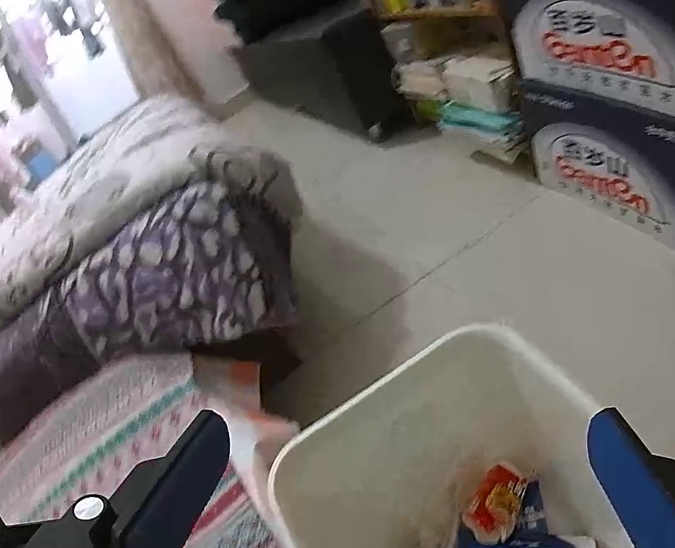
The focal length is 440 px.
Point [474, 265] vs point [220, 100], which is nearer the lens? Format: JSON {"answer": "point [474, 265]"}
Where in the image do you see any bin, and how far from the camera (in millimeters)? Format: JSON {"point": [339, 514], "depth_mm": 345}
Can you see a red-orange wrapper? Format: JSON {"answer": true}
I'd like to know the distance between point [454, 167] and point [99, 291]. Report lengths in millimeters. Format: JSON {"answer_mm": 821}
